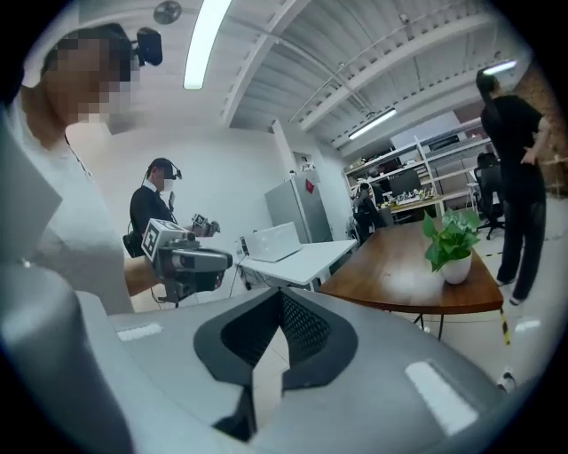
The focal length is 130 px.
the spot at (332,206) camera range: 2.537 m.
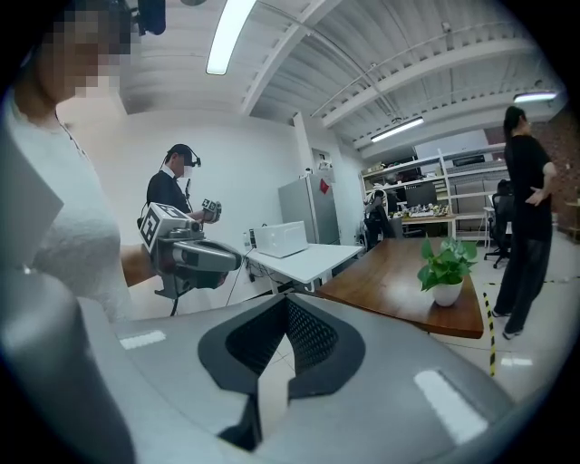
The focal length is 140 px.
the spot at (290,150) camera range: 2.119 m.
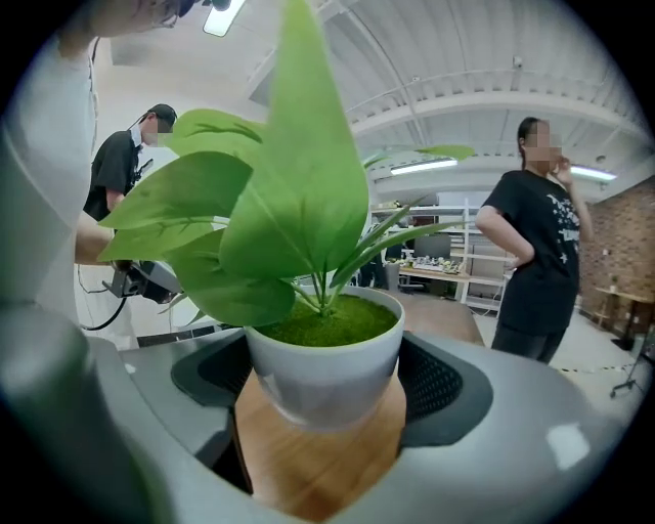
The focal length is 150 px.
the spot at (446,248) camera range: 2.101 m.
